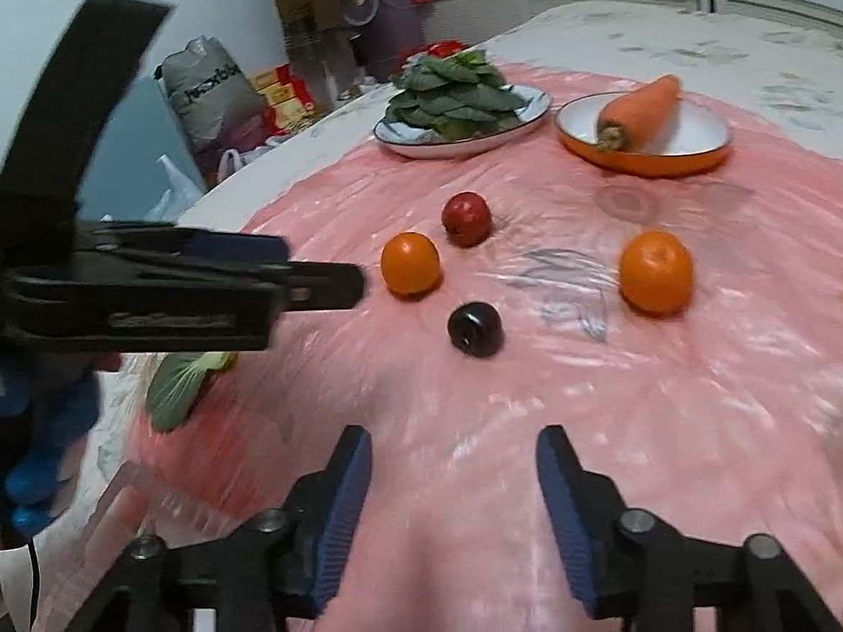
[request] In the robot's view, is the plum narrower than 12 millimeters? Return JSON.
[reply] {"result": false}
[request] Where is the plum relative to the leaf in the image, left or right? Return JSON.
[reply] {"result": "right"}
